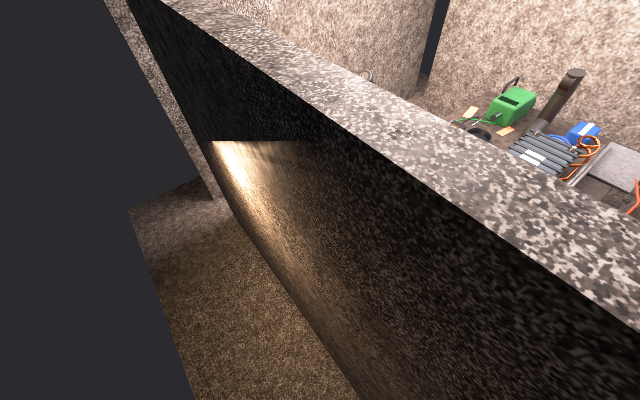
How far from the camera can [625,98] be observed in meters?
1.995

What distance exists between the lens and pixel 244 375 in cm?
173.4

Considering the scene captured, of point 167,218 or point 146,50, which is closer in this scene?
point 146,50

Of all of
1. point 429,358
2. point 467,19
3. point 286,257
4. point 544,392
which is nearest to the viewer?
point 544,392

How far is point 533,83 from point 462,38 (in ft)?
2.664

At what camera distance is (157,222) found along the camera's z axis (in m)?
2.564

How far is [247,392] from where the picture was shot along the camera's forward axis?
1.676 metres

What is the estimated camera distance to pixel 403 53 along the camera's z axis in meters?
3.095

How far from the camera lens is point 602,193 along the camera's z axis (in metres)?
1.541

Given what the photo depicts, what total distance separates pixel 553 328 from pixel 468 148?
0.176 metres

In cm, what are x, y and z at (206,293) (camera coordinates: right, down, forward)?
(-89.4, 73.7, 209.5)

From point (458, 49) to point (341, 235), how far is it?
3.135 metres

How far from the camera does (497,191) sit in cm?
24.4

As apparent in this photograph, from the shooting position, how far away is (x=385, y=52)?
290.7 centimetres

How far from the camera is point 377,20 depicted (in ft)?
8.464

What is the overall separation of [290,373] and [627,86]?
3154mm

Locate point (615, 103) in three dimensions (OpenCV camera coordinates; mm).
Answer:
(2279, -744, 2050)

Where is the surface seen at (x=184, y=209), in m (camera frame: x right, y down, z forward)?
(-1.351, 0.095, 2.651)

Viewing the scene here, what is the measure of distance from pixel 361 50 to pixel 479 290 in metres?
2.910

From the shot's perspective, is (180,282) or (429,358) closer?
(429,358)

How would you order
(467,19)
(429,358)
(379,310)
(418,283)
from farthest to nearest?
(467,19)
(379,310)
(429,358)
(418,283)

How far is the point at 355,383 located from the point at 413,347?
3.926ft
